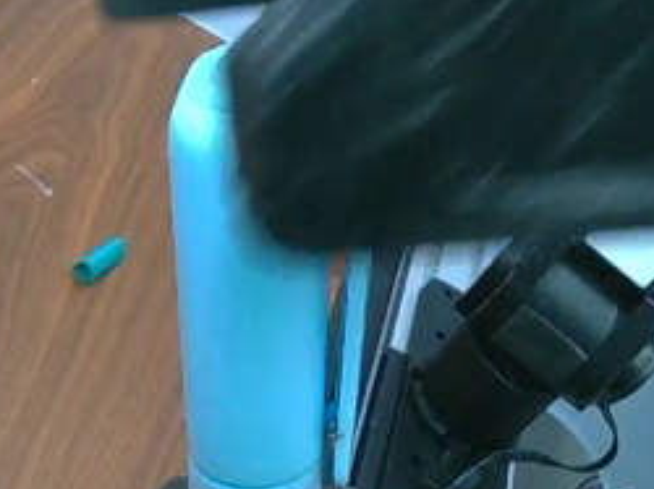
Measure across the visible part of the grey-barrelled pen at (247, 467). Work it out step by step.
Actual span ≈ 1.4 cm
Edge pixels: (189, 471), (322, 463)
Apparent span = sqrt((322 - 189)^2 + (471 - 463)^2) = 133 px
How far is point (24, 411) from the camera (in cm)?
44.2
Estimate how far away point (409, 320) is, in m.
0.605
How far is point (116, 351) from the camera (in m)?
0.488
